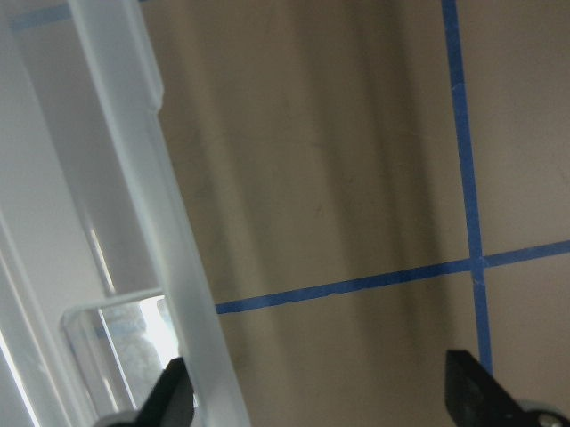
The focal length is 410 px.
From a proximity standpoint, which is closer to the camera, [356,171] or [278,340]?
[356,171]

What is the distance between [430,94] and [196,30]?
0.556 feet

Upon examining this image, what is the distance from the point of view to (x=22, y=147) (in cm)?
29.7

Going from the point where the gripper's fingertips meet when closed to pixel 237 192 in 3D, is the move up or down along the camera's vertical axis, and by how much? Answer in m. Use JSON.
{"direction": "up", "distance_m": 0.074}

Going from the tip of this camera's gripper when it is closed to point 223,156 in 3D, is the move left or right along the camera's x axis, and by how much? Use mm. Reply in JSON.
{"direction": "left", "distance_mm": 58}

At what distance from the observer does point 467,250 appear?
0.320 metres

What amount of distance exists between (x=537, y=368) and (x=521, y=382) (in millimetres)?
17

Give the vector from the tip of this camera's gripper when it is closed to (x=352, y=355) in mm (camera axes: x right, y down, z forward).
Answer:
(42, 58, 180)

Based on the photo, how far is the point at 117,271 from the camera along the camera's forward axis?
0.321m

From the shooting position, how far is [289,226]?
1.034 ft

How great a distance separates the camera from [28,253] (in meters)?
0.311

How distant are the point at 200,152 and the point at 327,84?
4.05 inches

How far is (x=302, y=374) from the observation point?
344mm

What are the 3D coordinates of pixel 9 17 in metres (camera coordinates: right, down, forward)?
(-0.188, -0.135, 0.279)

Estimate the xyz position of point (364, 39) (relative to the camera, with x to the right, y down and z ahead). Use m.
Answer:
(0.054, -0.121, 0.285)

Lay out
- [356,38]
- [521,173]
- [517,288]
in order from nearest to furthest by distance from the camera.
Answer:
[356,38], [521,173], [517,288]

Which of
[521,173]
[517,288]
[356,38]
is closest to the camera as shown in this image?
[356,38]

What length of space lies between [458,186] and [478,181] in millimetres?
15

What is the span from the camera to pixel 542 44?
0.286 m

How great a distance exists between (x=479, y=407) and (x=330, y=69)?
0.234 meters

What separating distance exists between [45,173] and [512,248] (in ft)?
1.169

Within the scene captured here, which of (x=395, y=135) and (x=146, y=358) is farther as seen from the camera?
(x=146, y=358)

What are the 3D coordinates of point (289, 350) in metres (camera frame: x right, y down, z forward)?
(0.002, 0.111, 0.339)

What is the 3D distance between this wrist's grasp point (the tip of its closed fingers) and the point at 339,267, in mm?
166

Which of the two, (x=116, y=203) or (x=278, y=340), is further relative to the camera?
(x=278, y=340)

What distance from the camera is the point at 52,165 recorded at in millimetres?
301

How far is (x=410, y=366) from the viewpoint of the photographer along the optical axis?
343 mm
